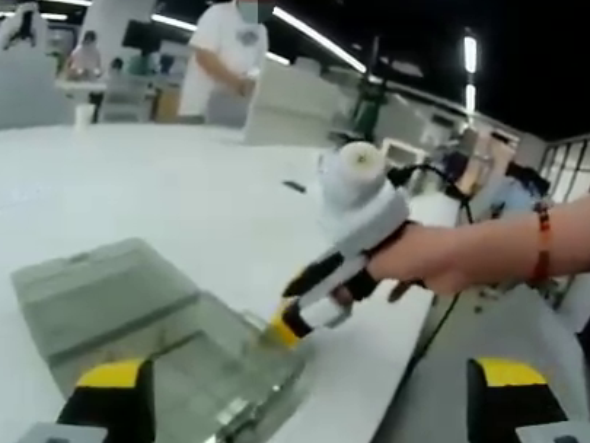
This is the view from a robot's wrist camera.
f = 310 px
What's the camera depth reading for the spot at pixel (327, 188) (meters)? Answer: 0.243 metres from the camera.
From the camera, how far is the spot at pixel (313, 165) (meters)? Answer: Estimated at 1.211 metres.
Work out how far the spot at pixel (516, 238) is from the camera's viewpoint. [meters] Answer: The depth is 0.193 metres.
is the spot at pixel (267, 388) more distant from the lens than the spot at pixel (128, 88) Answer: No.
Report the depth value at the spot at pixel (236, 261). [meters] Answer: The depth is 0.426 metres.
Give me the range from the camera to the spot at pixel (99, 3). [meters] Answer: Roughly 3.216 metres from the viewpoint.
